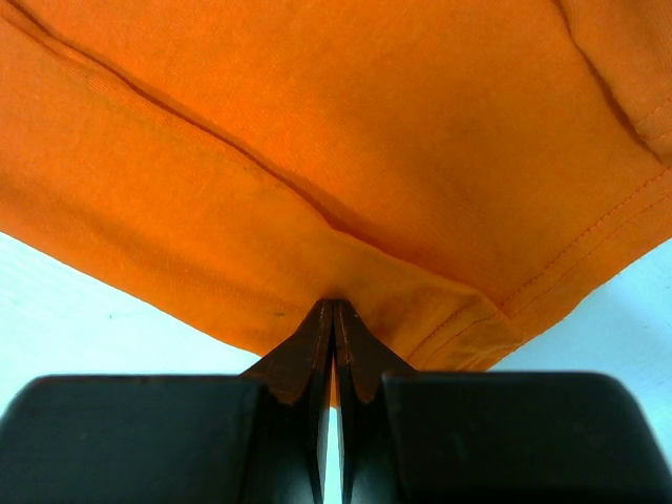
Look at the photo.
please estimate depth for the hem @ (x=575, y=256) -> I'd say 136 mm.
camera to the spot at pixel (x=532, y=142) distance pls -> 122 mm.
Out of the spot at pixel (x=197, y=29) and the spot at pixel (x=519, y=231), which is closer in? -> The spot at pixel (x=197, y=29), it seems.
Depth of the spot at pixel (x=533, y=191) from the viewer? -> About 128 mm from the camera.
